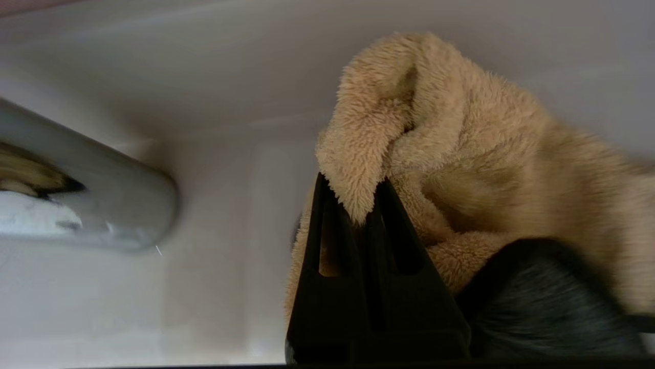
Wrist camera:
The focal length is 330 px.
> how far away is pixel (161, 229) from the camera in this shot
[cm] A rough figure will do.
29
